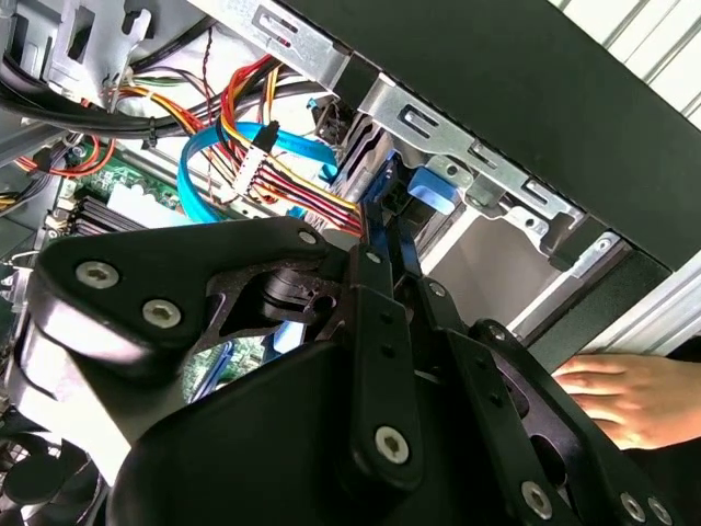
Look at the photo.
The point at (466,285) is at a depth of 25.4 cm.
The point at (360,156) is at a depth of 19.2 cm.
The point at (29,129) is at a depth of 23.0 cm.
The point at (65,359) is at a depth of 6.7 cm.
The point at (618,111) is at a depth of 12.1 cm.
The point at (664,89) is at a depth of 28.6 cm.
